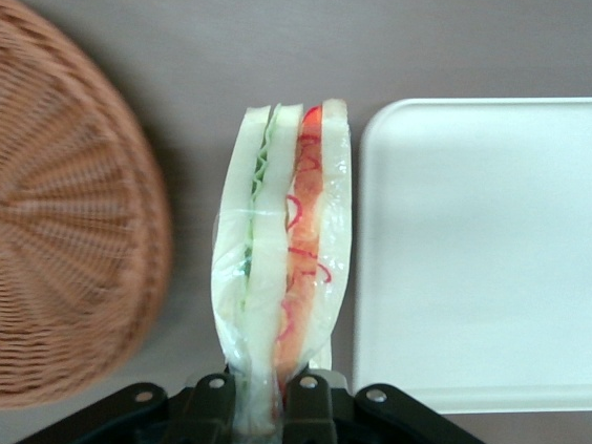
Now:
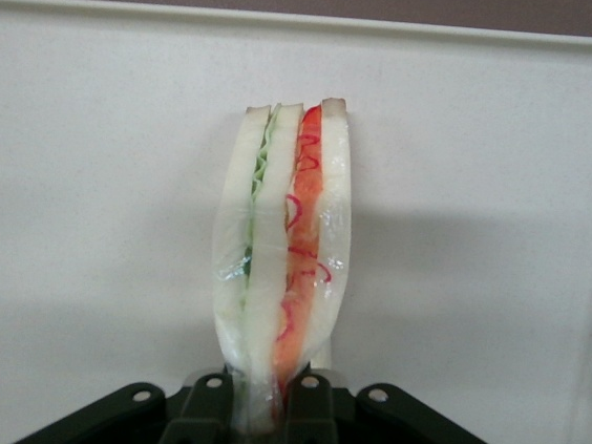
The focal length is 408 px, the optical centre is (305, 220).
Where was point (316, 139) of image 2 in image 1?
moved
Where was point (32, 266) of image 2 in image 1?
[426, 268]
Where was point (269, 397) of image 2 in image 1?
moved
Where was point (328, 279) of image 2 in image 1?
moved
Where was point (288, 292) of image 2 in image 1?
moved
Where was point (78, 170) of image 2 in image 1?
[467, 204]
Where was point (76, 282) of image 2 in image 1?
[454, 277]
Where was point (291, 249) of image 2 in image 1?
moved
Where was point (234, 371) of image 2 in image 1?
on the gripper
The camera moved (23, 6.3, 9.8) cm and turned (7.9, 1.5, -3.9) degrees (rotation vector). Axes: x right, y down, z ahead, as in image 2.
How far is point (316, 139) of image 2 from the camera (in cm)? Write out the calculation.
Same point in image 1: it moved, so can't triangulate
Estimated depth ≈ 15.1 cm
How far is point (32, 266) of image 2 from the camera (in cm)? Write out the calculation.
Same point in image 1: (426, 268)
Lens distortion: small
Without the rotation = (426, 268) rotated by (-7.9, -1.5, 3.9) degrees = (412, 334)
Disparity in x = 412 - 32 = 380 px
Pixels from centre = 412 - 305 = 107 px
Depth = (focal length × move right - pixels from centre × move ahead) / disparity = (408 × 23 - 107 × 9.8) / 380 = (9384 - 1048.6) / 380 = 8335.4 / 380 = 21.9 cm
